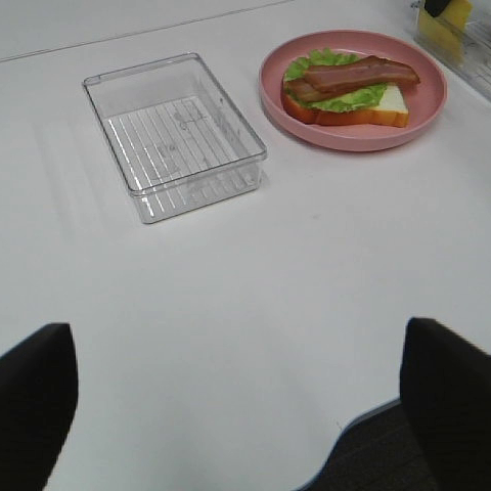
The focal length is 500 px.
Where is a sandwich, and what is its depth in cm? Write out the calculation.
Position in the image: (331, 89)
Edge pixels: (283, 81), (402, 96)
Size in the image = √((402 - 283)² + (96 - 81)²) = 120 px
True size ≈ 13.2 cm
Distance = focal length × true size / size in the image = 500 × 13.2 / 120 = 55.0 cm
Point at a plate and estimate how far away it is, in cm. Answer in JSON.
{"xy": [427, 97], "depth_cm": 57.2}
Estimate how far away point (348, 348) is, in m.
0.388
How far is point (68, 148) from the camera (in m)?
0.541
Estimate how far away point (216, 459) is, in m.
0.336
